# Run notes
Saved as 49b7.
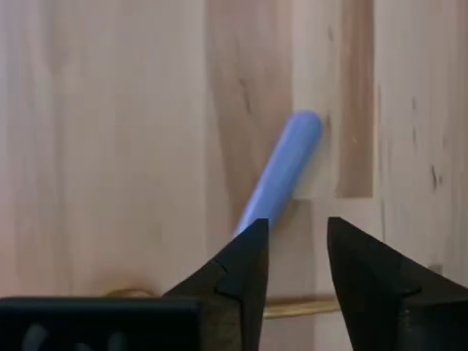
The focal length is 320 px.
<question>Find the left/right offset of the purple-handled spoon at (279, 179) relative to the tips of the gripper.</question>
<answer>Left by 0.7 cm</answer>
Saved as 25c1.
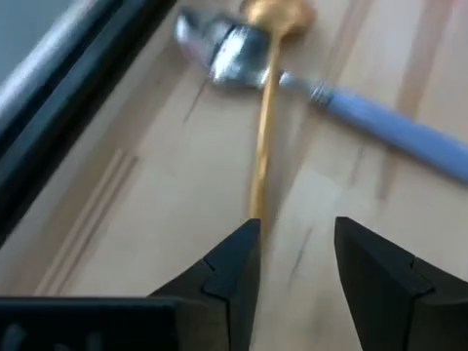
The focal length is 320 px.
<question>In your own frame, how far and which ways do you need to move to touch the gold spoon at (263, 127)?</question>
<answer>Left by 1.5 cm, up by 2.8 cm and forward by 4.4 cm</answer>
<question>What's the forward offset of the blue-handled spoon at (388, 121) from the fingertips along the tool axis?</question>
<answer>~5.2 cm</answer>
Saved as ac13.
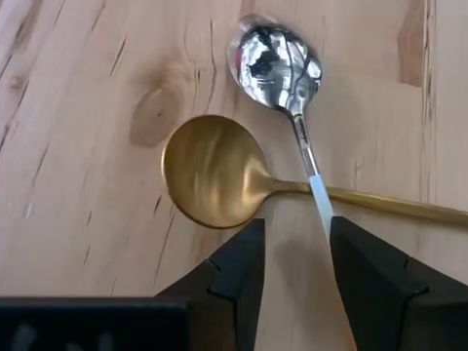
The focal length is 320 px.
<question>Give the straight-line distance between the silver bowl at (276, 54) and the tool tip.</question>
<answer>~6.1 cm</answer>
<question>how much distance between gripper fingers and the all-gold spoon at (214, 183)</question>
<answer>~3.7 cm</answer>
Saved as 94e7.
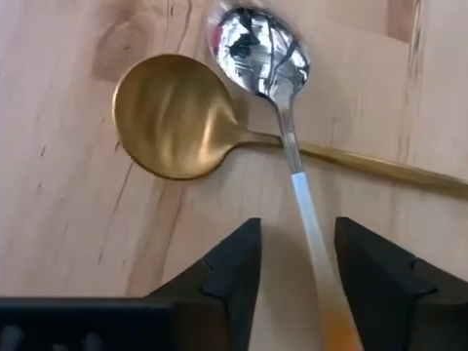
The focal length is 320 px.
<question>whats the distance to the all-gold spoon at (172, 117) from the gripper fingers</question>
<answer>~5.7 cm</answer>
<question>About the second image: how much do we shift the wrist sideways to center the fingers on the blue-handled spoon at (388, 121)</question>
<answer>Right by 4.4 cm</answer>
